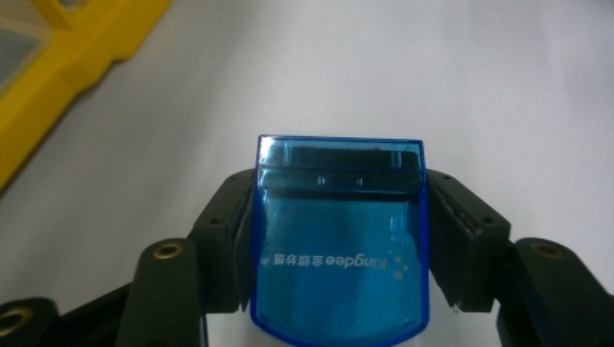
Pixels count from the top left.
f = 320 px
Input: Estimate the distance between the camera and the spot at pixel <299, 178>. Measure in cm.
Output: About 8.3cm
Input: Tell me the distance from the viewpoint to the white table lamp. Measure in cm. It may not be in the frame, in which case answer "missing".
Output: missing
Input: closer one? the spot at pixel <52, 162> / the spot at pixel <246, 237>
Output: The spot at pixel <246, 237>
